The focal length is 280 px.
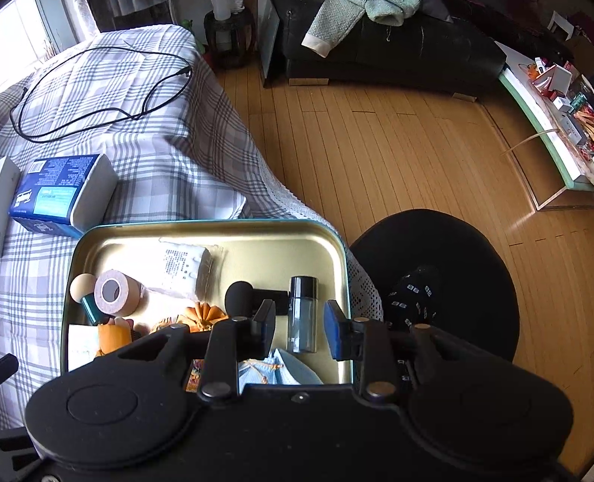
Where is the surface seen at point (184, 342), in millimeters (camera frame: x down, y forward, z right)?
(32, 79, -36)

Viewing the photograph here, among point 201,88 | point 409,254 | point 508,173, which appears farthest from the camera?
point 508,173

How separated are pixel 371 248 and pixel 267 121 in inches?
26.35

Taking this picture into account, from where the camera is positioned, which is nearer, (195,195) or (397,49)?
(195,195)

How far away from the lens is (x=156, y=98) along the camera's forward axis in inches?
15.03

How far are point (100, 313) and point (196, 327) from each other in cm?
12.5

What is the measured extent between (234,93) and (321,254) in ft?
3.009

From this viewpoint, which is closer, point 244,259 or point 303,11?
point 244,259

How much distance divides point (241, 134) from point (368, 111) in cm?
59.6

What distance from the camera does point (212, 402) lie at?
0.052m

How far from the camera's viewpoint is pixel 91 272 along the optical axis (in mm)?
264

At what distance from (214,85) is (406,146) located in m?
0.672

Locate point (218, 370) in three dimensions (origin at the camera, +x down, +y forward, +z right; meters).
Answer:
(0.033, 0.063, -0.020)

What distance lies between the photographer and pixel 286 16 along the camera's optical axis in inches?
26.69

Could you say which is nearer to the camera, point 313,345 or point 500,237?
point 313,345

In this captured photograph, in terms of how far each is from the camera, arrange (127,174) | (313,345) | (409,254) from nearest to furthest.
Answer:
(313,345)
(127,174)
(409,254)

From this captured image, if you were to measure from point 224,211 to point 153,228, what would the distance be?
11.6 centimetres

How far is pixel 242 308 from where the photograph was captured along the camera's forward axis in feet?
0.749

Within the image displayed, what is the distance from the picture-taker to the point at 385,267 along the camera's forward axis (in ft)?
1.293

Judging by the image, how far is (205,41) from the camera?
884 mm

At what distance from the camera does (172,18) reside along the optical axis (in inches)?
24.73

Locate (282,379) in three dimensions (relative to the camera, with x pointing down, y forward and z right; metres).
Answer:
(0.109, 0.203, -0.011)

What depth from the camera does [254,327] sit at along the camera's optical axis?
101mm
